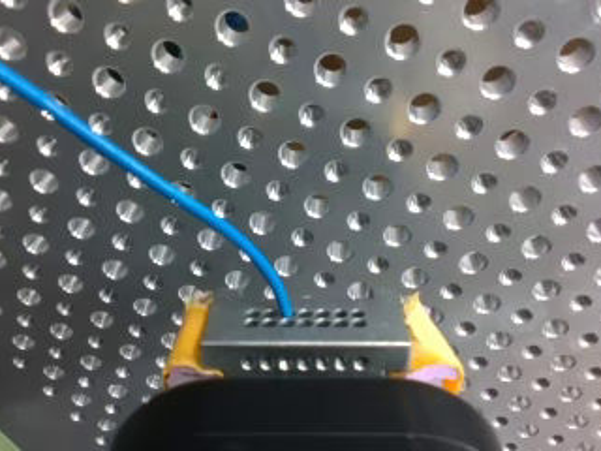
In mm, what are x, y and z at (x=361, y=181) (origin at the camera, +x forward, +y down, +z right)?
(176, -14, 19)

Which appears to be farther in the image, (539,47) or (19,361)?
(19,361)

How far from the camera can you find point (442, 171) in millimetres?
175

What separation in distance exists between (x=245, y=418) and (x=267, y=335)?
32mm

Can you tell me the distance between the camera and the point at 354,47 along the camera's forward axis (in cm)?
15.2

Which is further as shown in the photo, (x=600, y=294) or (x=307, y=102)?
(x=600, y=294)

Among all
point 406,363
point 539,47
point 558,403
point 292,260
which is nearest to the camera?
point 406,363

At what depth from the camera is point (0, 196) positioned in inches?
7.60

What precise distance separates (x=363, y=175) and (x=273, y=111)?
0.03 metres

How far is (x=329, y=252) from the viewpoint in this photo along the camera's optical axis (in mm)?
195

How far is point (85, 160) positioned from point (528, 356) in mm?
176

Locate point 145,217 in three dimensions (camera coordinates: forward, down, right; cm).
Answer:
(19.0, -0.3, -5.2)

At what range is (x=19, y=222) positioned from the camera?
195mm

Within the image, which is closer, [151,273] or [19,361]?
[151,273]

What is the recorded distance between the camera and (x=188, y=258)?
0.20m

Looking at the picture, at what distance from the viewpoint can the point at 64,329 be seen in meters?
0.23

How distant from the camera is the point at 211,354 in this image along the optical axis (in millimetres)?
106

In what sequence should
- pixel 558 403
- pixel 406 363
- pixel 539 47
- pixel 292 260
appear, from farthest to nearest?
pixel 558 403
pixel 292 260
pixel 539 47
pixel 406 363

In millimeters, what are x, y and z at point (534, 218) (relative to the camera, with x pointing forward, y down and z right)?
(180, -2, 74)

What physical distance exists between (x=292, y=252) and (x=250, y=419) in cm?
12.2

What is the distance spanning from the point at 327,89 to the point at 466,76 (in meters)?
0.04

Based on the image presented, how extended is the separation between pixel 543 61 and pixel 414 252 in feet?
0.23

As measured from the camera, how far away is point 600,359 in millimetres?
216
